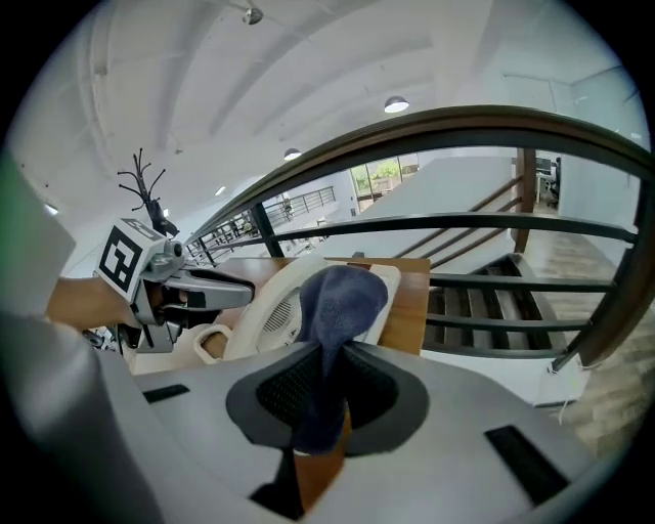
The scene depth at the spot at column 207, row 304 is 15 cm.
The distance between the lens and the spot at column 329, row 172 is 38 cm.
The distance between the lens and the spot at column 464, row 237 is 154 cm.
The camera sees the spot at column 197, row 296 at a depth of 14 cm.
